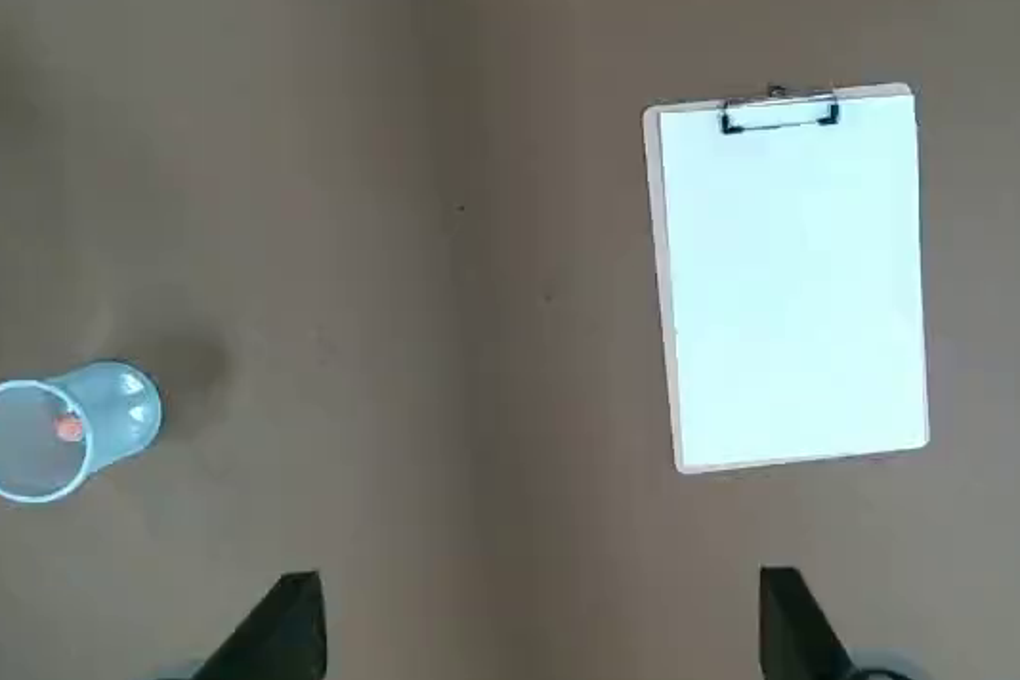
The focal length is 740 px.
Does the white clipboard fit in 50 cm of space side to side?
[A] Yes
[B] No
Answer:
A
